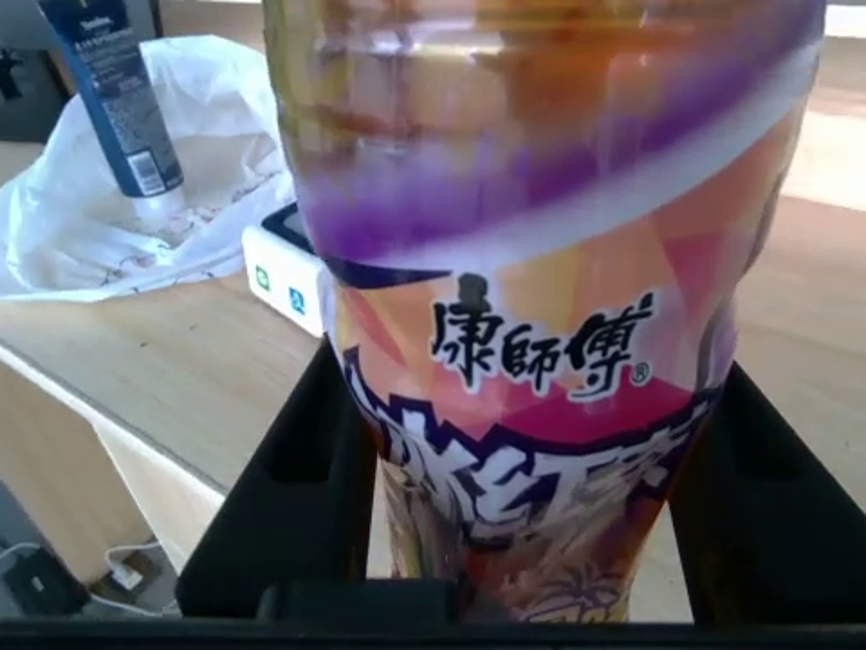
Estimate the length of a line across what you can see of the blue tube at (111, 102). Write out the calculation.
True size: about 6.5 cm
Endpoints: (88, 113), (151, 85)
Apparent size = sqrt((151 - 88)^2 + (113 - 85)^2) = 69 px
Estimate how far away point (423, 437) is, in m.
0.08
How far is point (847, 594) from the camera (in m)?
0.07
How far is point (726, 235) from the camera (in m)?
0.07
